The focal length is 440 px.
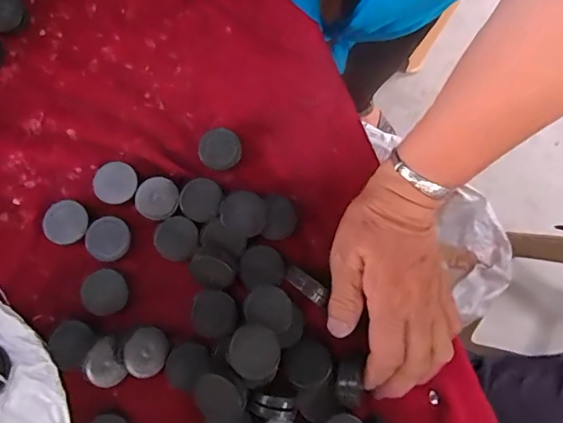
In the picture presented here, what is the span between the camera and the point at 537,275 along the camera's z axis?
47.51 inches

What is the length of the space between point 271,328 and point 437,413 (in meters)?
0.141

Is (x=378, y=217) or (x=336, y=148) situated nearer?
(x=378, y=217)

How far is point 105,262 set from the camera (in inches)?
12.53

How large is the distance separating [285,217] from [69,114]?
0.192m

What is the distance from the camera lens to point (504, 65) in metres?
0.257

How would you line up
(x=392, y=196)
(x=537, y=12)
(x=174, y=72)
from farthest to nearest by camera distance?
(x=174, y=72), (x=392, y=196), (x=537, y=12)

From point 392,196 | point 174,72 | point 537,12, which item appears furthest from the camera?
point 174,72

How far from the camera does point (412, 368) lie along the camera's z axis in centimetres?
31.4

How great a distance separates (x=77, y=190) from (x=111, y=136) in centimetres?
4.9

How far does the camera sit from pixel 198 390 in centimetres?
31.3

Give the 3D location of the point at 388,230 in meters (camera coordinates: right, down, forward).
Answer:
(0.071, 0.011, 0.314)

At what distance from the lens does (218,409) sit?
0.313m

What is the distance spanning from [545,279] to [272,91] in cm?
108.8

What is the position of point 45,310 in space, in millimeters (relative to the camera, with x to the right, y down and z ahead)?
(-174, 72, 319)

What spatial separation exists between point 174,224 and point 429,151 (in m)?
0.184

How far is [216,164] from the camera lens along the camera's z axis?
34.1 cm

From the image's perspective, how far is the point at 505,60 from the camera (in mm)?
257

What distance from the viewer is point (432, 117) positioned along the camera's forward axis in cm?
29.9

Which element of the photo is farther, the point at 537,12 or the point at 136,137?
the point at 136,137

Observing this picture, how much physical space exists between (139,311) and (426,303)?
196 millimetres

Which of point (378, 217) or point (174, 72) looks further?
point (174, 72)

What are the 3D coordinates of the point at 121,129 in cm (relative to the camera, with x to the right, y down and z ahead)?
(-12.9, -6.6, 34.0)
